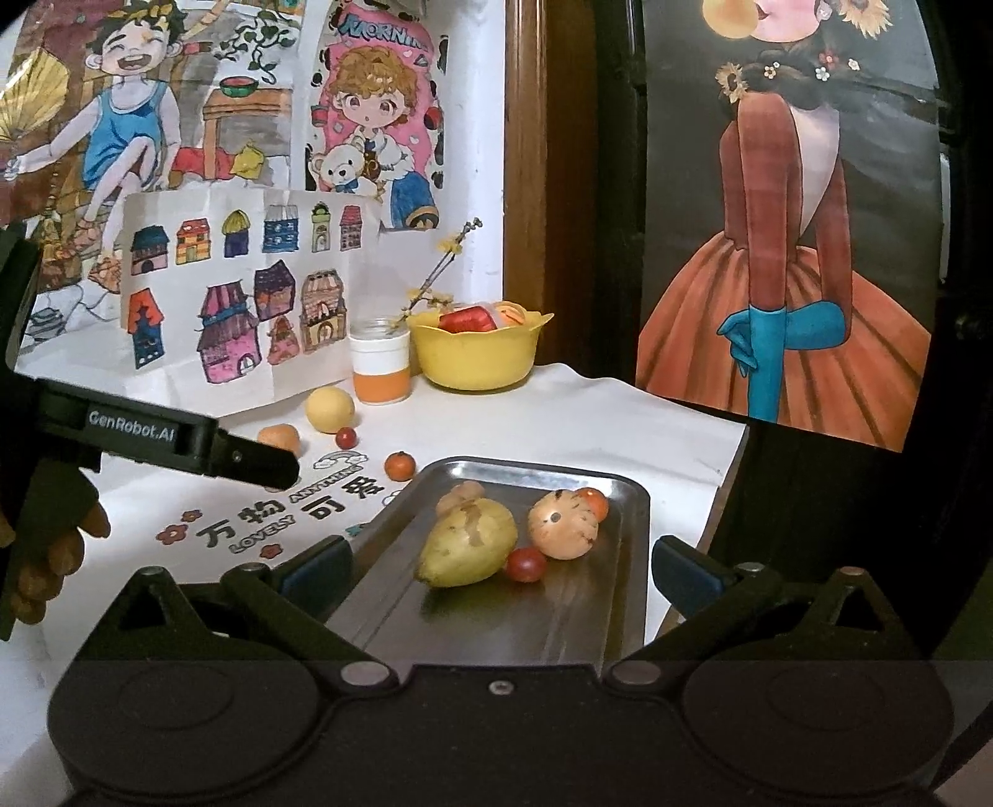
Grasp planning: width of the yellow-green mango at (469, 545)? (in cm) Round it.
5cm
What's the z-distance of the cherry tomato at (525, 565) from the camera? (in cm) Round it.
30cm
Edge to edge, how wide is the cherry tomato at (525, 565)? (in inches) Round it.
1in
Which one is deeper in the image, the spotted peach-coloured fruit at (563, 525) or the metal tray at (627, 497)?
the metal tray
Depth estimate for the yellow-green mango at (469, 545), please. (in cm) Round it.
28cm
